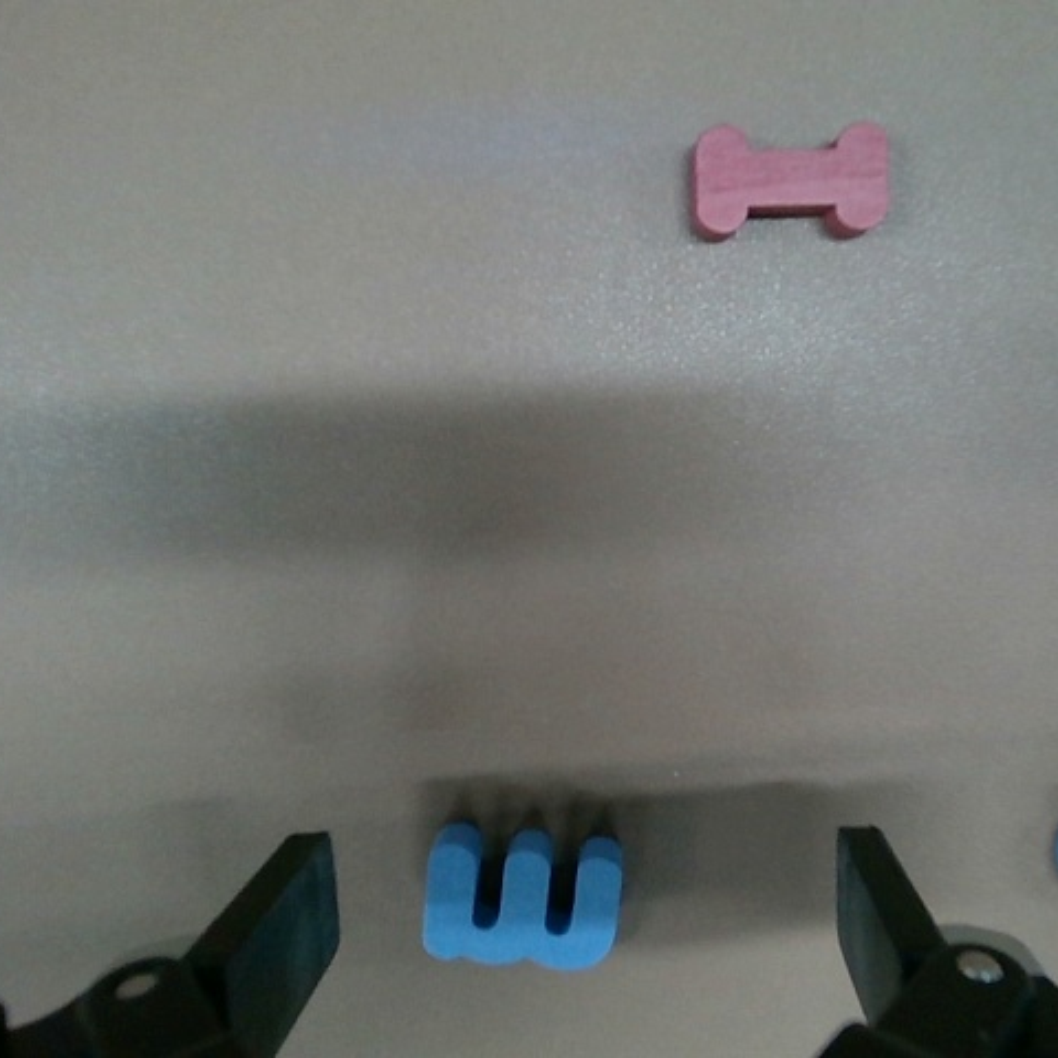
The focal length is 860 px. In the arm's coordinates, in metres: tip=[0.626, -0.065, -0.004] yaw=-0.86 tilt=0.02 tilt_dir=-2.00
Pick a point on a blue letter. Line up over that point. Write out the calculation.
Blue letter: at (523, 895)
Spot straight below the gripper: (588, 842)
Error right in the image ≈ -0.012 m
Error up in the image ≈ -0.006 m
Image right, in the arm's axes = (cos(yaw), sin(yaw)) = (cos(-0.86), sin(-0.86)) = (0.652, -0.758)
Image up, in the arm's axes = (-sin(yaw), cos(yaw)) = (0.758, 0.652)
Move = error right × image right + error up × image up = -0.012 × (0.652, -0.758) + (-0.006) × (0.758, 0.652) = (-0.012, 0.005) m
Target = tip + move = (0.626, -0.065) + (-0.012, 0.005) = (0.614, -0.060) m
Length of the move = √((-0.012)² + 0.005²) = 0.013 m
Lined up before moving (within 0.02 m)? 0.013 < 0.02, so yes
